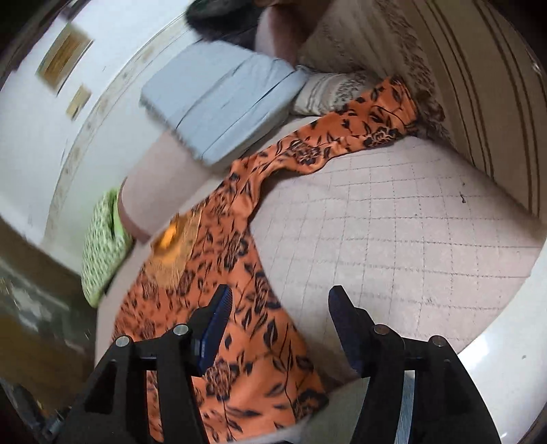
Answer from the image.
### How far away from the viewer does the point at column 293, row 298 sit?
30.7 centimetres

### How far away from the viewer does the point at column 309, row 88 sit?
51.0 centimetres

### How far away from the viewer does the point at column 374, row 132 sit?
34.2 centimetres

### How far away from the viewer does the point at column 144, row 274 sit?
49.5 centimetres

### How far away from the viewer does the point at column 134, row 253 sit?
77.3 centimetres

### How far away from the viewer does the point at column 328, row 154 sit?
40.0 centimetres

